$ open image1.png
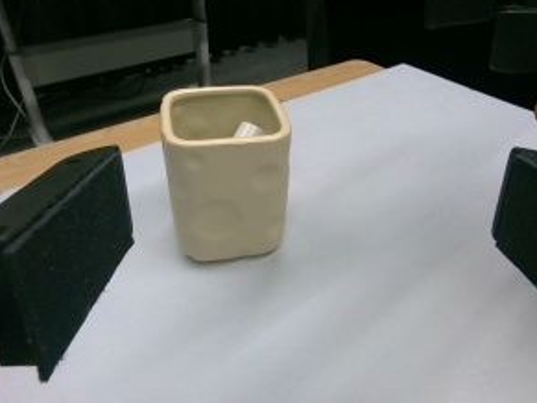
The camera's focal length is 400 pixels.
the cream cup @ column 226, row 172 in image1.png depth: 254 mm
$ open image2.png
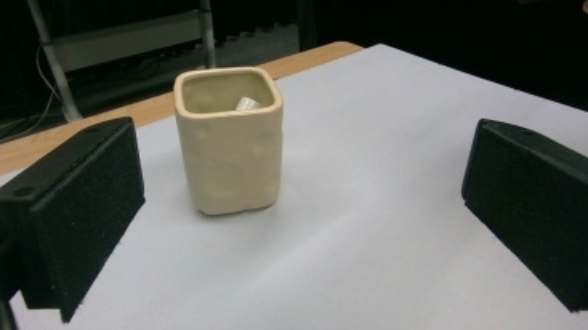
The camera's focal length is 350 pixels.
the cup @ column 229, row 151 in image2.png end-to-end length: 126 mm
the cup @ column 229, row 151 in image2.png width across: 82 mm
